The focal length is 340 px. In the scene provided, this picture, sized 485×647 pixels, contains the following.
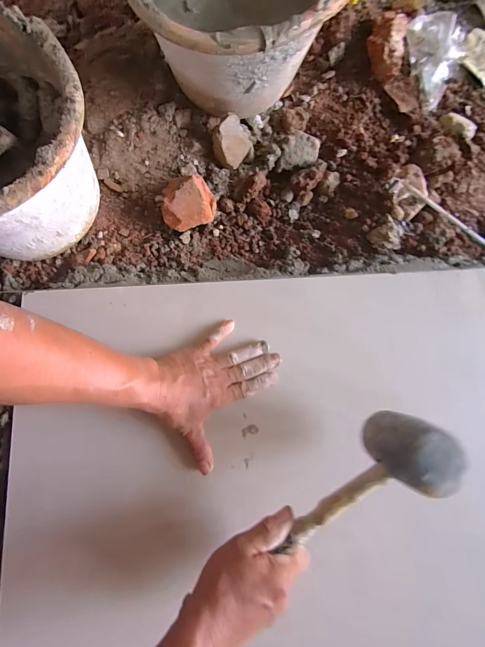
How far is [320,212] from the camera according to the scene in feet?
1.747

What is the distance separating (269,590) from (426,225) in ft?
1.613

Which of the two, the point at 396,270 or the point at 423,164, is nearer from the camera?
the point at 396,270

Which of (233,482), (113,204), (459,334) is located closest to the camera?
(233,482)

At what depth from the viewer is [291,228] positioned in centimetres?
53.0

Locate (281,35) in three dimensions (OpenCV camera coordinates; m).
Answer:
(0.039, -0.300, 0.333)

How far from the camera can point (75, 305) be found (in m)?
0.418

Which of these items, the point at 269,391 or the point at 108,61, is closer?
the point at 269,391

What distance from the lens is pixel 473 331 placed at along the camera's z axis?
0.453 meters

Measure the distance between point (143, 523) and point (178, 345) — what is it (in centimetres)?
21.2

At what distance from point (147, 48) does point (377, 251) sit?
1.568 ft

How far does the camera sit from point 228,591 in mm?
297

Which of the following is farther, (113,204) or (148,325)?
(113,204)

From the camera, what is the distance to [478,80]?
0.574 meters

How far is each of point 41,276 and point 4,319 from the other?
267 millimetres

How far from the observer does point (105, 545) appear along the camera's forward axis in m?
0.395

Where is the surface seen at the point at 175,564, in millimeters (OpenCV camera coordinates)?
(-77, 267, 390)

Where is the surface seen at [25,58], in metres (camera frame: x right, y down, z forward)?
(-0.253, -0.309, 0.353)

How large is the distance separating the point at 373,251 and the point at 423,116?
0.844 feet

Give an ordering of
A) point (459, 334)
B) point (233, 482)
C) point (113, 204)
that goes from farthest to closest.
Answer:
point (113, 204)
point (459, 334)
point (233, 482)

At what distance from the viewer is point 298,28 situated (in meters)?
0.337

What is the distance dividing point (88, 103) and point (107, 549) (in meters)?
0.619

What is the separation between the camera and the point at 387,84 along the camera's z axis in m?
0.536
